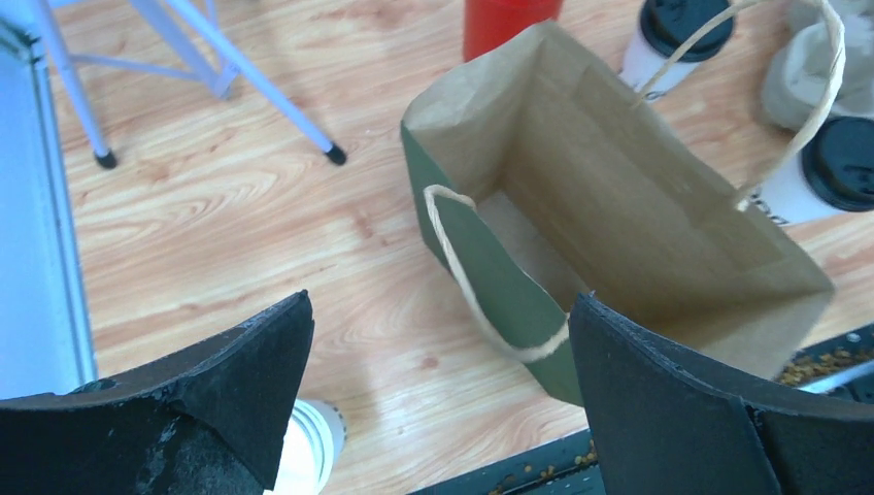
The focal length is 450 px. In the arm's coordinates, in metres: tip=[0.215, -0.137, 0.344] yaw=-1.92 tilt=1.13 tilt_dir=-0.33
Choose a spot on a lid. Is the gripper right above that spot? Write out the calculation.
Lid: at (839, 152)
Going straight down, the gripper lands at: (453, 344)
Error right in the image ≈ 0.340 m
Error up in the image ≈ 0.164 m
Image right, in the arm's axes = (cos(yaw), sin(yaw)) = (cos(-1.92), sin(-1.92)) = (-0.342, -0.940)
Image up, in the arm's axes = (-sin(yaw), cos(yaw)) = (0.940, -0.342)
Move = error right * image right + error up * image up = 0.340 * (-0.342, -0.940) + 0.164 * (0.940, -0.342) = (0.038, -0.376) m
Goal = tip + move = (0.215, -0.137) + (0.038, -0.376) = (0.253, -0.513) m
Distance to move = sqrt(0.038^2 + (-0.376)^2) = 0.378 m
Lined up (within 0.02 m)? 0.378 >= 0.02, so no
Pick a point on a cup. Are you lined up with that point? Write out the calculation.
Cup: at (817, 188)
Going straight down, the gripper lands at: (453, 344)
Error right in the image ≈ 0.329 m
Error up in the image ≈ 0.137 m
Image right, in the arm's axes = (cos(yaw), sin(yaw)) = (cos(-1.92), sin(-1.92)) = (-0.342, -0.940)
Image up, in the arm's axes = (-sin(yaw), cos(yaw)) = (0.940, -0.342)
Move = error right * image right + error up * image up = 0.329 * (-0.342, -0.940) + 0.137 * (0.940, -0.342) = (0.016, -0.356) m
Goal = tip + move = (0.215, -0.137) + (0.016, -0.356) = (0.231, -0.493) m
Distance to move = sqrt(0.016^2 + (-0.356)^2) = 0.356 m
Lined up (within 0.02 m)? 0.356 >= 0.02, so no
